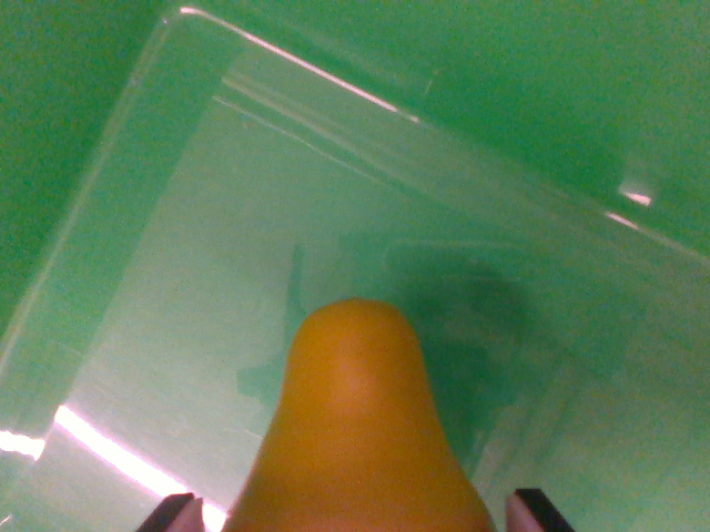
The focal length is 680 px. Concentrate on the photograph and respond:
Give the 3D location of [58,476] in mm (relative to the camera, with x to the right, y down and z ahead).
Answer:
(-91, 61, 206)

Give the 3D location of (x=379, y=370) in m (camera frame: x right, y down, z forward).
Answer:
(0.004, 0.020, 0.138)

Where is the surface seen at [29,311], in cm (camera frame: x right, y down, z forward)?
(-9.9, 1.2, 20.5)

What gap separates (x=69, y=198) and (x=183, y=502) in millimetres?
105

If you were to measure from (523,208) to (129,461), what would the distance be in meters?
0.139

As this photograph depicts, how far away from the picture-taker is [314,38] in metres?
0.193

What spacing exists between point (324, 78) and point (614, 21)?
9.3cm

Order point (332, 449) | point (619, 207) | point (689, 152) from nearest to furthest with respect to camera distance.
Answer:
point (332, 449) < point (689, 152) < point (619, 207)

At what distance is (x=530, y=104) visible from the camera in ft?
0.559

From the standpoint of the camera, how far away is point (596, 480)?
0.197m

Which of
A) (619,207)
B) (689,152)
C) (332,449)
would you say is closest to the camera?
(332,449)

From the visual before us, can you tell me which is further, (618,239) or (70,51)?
(618,239)

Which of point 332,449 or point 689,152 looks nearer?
point 332,449

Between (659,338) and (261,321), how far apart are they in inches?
4.54

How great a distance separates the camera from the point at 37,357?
0.674 feet

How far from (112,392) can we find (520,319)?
0.404 feet

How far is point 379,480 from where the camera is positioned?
0.115 metres

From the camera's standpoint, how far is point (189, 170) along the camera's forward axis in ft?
0.663

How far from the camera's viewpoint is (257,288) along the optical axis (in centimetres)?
20.2

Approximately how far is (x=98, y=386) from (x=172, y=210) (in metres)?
0.057

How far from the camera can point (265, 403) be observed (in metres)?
0.202

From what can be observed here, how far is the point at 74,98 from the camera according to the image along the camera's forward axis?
0.601ft
